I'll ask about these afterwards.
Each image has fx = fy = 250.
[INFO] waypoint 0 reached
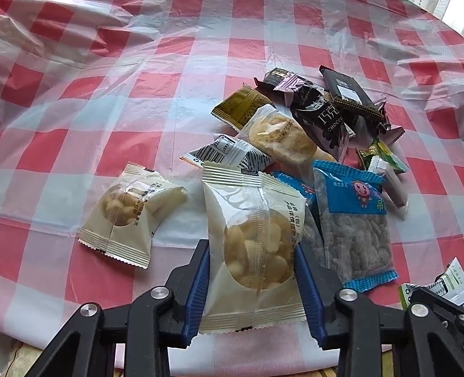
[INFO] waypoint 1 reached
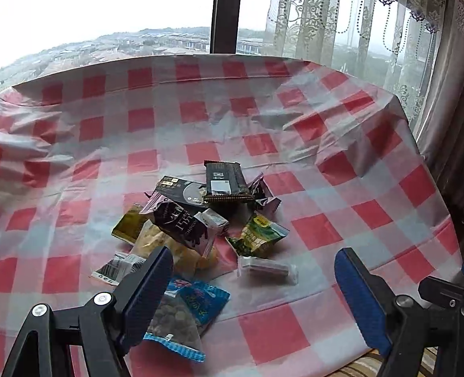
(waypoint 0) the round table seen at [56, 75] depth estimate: 26.8 cm
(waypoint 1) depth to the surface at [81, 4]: 48.9 cm
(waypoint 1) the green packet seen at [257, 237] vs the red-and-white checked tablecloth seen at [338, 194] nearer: The green packet
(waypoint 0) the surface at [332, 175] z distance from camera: 16.7 cm
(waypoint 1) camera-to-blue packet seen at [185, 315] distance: 19.8 cm
